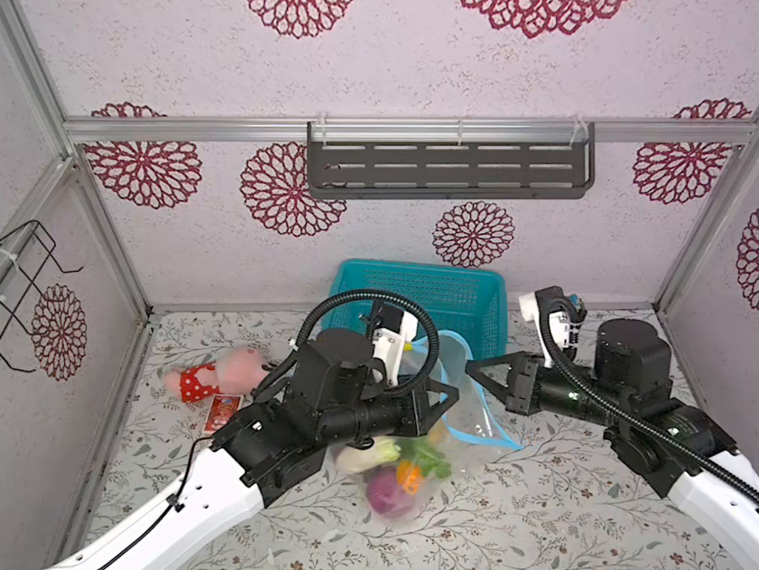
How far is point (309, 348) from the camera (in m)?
0.500
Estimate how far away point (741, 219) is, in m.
1.034
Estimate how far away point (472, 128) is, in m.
0.936
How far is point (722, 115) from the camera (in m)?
0.952
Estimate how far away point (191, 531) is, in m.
0.451
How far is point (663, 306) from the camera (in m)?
1.256
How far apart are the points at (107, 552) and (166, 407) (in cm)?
67.8
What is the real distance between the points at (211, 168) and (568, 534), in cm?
90.0
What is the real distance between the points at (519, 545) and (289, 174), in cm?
77.4
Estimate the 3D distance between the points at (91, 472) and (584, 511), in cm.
89.1
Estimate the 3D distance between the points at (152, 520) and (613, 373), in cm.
44.9
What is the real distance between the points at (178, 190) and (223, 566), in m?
0.689
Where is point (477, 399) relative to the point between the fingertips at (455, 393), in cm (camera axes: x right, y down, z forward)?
3.1, 0.8, 2.2
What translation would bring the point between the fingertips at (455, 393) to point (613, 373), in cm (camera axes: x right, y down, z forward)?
14.4, -2.8, -11.5
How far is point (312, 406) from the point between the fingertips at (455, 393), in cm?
22.3
